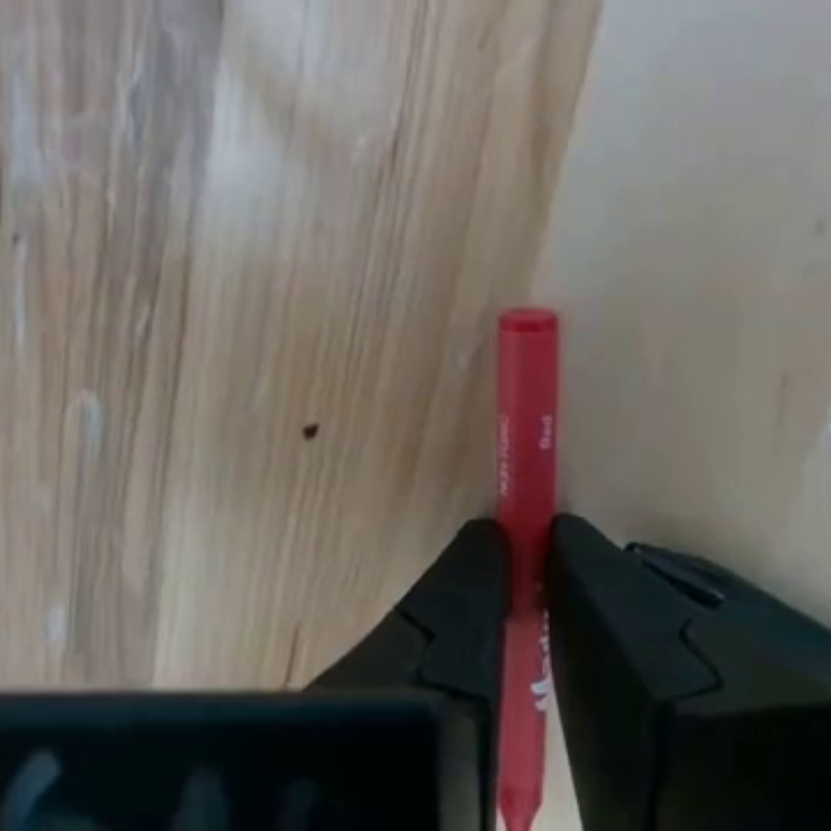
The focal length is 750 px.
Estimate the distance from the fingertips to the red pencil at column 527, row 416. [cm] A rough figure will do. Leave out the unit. 3
